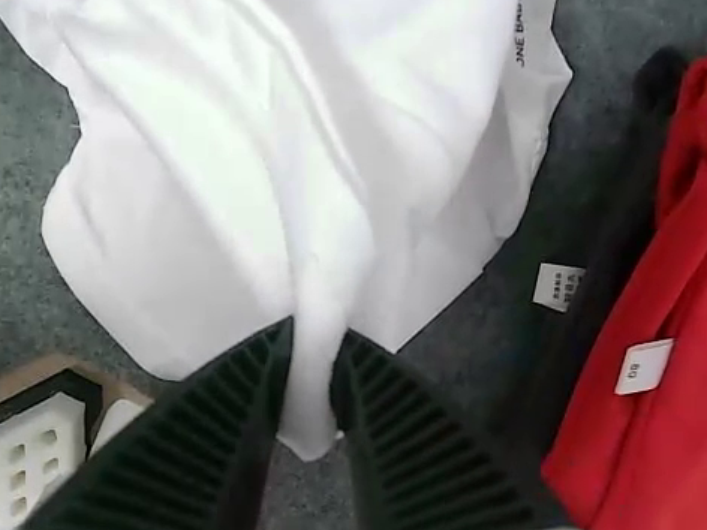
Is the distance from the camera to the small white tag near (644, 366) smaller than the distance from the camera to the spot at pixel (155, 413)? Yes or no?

no

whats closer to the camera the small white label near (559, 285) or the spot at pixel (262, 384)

the spot at pixel (262, 384)

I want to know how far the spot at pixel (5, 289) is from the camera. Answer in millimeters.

211 millimeters

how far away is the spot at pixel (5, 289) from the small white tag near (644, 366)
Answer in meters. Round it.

0.19 meters

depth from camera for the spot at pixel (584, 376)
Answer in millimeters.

189 millimeters

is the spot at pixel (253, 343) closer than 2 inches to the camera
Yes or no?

no

